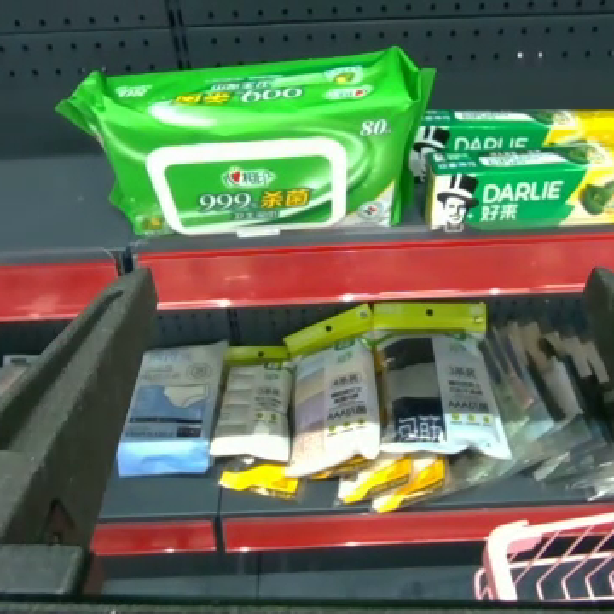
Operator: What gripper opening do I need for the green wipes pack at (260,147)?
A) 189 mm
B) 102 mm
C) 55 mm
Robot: B
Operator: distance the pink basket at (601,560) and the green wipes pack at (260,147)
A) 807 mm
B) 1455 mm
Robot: A
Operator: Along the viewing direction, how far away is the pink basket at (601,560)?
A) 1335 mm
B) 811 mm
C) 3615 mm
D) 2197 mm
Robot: B
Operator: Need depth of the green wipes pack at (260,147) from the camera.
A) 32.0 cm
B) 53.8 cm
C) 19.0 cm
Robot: A
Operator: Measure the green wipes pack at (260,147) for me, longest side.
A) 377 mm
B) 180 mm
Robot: B
